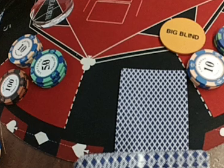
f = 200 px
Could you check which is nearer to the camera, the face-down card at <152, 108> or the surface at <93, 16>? the face-down card at <152, 108>
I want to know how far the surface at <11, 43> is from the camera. ~25.0 centimeters
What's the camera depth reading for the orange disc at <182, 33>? ~20.0 centimeters
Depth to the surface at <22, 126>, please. ~19.5 centimeters
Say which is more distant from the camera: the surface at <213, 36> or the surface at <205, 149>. the surface at <213, 36>
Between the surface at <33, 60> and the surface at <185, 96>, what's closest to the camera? the surface at <185, 96>
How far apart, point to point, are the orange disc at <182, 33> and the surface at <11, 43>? ~21.4 centimeters
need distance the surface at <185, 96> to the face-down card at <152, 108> ~3.2 centimeters
